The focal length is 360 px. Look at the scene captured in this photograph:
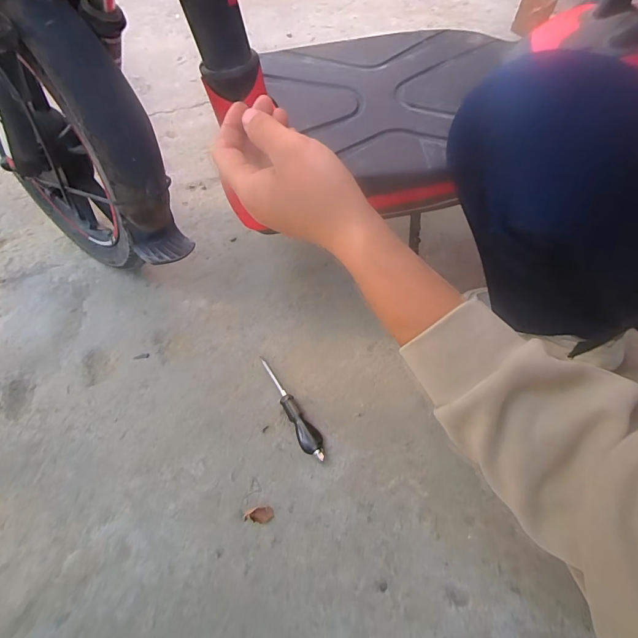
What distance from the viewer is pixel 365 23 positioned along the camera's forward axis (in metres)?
1.39

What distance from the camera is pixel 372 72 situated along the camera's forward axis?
559 mm

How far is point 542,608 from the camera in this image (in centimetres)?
41.5

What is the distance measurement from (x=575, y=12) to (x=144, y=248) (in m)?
0.72

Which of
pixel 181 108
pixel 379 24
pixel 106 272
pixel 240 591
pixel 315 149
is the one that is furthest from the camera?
pixel 379 24

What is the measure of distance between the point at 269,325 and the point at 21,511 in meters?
0.41

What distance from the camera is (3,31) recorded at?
0.35m

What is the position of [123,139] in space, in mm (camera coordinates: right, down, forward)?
(-232, -213, 426)

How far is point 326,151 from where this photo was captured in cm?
22.9

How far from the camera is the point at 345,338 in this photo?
62.6cm

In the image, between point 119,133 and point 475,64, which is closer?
point 119,133

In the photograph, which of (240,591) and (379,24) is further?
(379,24)

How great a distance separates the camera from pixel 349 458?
19.86 inches

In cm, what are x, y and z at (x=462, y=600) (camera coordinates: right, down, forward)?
(16.6, 32.6, 41.4)

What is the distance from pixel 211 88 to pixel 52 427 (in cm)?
50.8

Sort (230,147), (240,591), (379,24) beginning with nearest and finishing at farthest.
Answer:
(230,147) → (240,591) → (379,24)

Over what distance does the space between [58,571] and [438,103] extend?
0.78 metres

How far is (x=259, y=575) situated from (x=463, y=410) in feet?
1.13

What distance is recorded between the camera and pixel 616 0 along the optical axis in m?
0.48

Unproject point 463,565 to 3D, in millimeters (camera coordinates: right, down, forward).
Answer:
(176, 300, 436)

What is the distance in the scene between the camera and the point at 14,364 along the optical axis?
1.856 ft

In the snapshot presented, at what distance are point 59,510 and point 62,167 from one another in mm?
478
